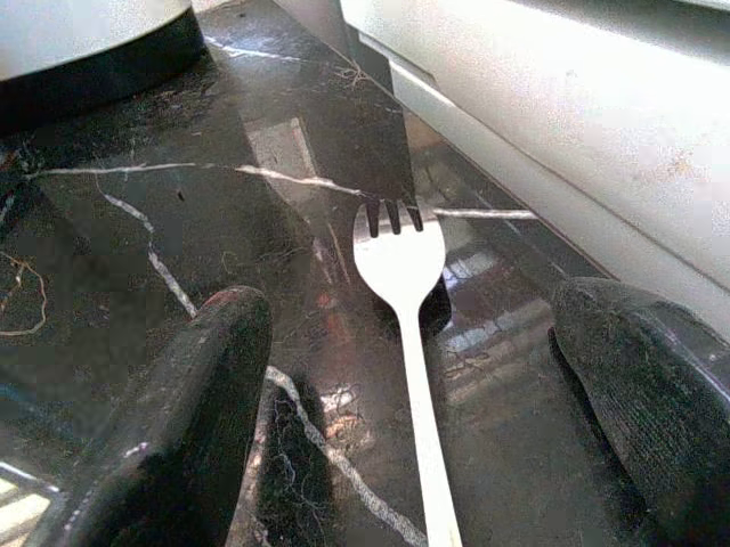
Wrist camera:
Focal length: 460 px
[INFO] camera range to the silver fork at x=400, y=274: 12.1 centimeters
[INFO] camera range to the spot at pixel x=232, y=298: 9.2 centimeters
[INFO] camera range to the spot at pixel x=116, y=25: 28.1 centimeters
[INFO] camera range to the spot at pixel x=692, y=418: 6.2 centimeters
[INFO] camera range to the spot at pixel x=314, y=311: 13.0 centimeters
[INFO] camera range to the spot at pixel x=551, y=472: 8.7 centimeters
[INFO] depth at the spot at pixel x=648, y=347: 7.0 centimeters
